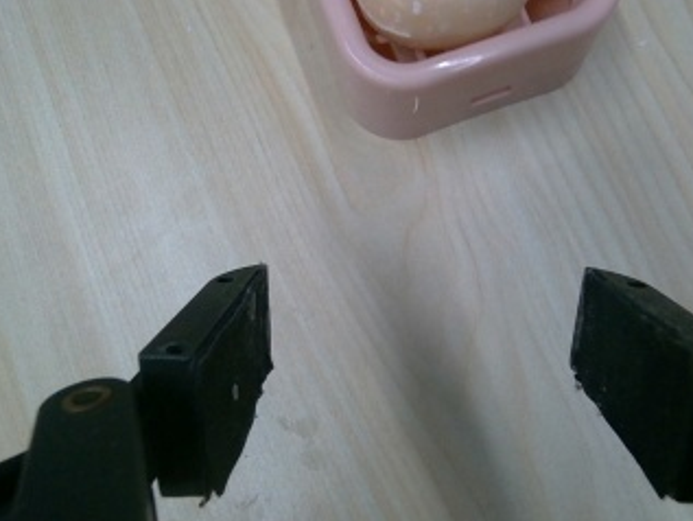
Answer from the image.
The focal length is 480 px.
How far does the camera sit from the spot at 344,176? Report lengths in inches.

6

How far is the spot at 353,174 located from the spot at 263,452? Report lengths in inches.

4

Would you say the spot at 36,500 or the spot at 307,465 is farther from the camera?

spot at 307,465

